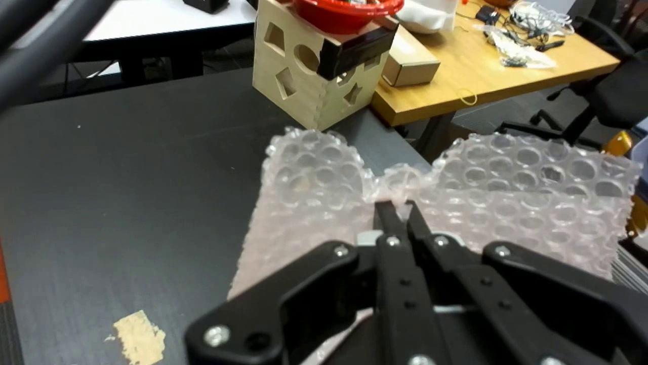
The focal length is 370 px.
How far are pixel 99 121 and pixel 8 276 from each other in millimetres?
214

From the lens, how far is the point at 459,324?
0.299ft

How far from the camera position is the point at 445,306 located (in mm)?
107

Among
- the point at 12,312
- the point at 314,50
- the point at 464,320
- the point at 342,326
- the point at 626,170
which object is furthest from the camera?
the point at 314,50

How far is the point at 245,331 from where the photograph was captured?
8.6 centimetres

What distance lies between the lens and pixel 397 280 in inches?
3.85

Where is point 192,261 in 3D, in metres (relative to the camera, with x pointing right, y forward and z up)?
(-0.134, 0.370, -0.078)

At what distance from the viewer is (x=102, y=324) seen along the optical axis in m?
0.314

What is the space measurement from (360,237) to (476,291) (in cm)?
5.4

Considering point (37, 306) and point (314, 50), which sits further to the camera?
point (314, 50)

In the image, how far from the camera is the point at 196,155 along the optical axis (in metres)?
0.464

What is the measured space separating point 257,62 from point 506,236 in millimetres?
473

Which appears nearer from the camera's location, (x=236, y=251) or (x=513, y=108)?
(x=236, y=251)

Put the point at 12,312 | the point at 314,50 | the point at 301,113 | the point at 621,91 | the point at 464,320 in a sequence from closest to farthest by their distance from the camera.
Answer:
the point at 464,320 < the point at 12,312 < the point at 314,50 < the point at 301,113 < the point at 621,91

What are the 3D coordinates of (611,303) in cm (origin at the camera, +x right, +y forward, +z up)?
(7.3, 9.5, -3.1)

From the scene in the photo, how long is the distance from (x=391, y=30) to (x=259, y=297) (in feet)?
1.623

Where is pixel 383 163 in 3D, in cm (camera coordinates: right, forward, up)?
(8.1, 53.0, 2.8)

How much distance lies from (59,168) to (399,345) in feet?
1.510

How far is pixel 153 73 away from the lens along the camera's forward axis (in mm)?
1137

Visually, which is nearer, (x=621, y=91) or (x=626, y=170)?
(x=626, y=170)

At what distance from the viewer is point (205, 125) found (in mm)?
504

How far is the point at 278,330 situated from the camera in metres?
0.088

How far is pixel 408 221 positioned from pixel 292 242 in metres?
0.057
